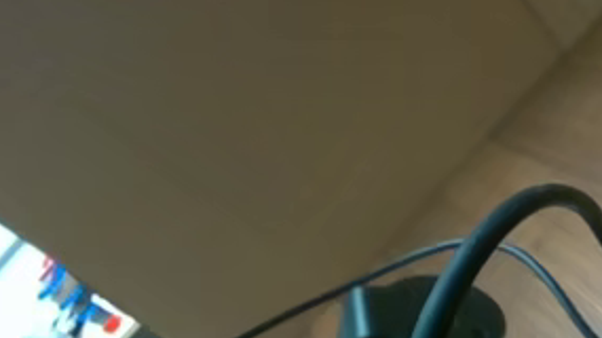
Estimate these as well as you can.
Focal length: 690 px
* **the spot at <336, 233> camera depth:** 37 inches
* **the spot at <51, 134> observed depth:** 33 inches
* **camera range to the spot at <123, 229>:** 35 inches
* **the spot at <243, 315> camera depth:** 38 inches
